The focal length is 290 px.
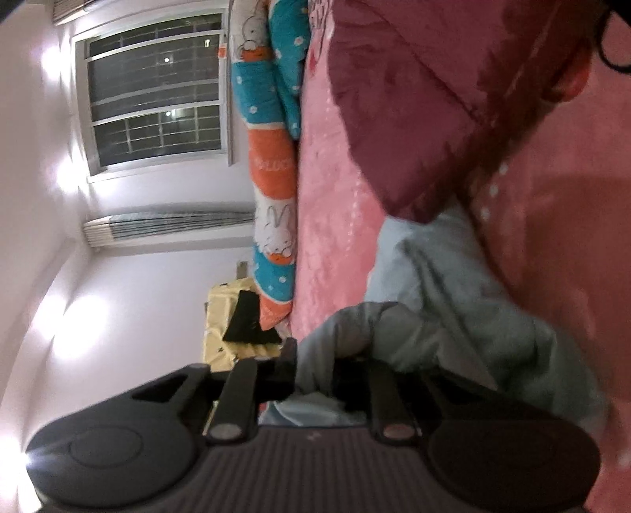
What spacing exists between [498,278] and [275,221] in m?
0.844

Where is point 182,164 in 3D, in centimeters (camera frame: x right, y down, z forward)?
(-108.9, -90.1, 207.2)

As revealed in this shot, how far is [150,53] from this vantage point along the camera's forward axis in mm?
1470

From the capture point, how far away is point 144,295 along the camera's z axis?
1.984 metres

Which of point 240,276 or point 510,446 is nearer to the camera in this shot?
point 510,446

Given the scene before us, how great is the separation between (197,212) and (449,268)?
2.475 metres

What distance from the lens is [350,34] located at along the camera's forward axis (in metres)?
0.158

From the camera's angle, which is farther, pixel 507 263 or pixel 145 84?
pixel 145 84

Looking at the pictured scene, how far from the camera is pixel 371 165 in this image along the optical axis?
6.12 inches

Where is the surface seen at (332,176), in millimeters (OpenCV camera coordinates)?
(27, -175, 492)

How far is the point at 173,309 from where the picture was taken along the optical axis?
75.84 inches

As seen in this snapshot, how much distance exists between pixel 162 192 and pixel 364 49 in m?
2.493

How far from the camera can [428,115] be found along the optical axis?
0.374 feet

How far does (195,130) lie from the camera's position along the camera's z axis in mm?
2039

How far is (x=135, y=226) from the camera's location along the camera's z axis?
217.4 centimetres

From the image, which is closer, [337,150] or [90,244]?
[337,150]

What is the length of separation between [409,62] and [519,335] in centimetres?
13.8

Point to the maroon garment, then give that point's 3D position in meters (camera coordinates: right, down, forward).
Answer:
(434,98), at (0.054, -0.081, 0.108)
